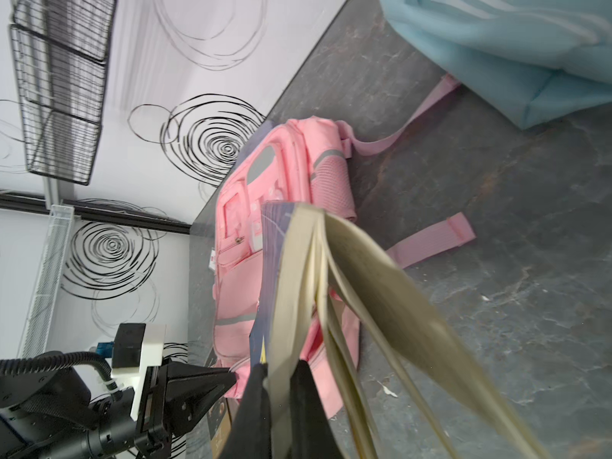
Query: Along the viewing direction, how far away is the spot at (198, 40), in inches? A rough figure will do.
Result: 18 in from the camera.
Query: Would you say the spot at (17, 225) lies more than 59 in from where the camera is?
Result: No.
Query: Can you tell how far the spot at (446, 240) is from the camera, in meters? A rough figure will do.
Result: Estimated at 0.26 m.
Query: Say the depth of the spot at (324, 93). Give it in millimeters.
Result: 436 mm.
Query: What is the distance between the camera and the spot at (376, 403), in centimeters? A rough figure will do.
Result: 29 cm or so.
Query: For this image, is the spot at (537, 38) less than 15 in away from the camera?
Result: Yes.
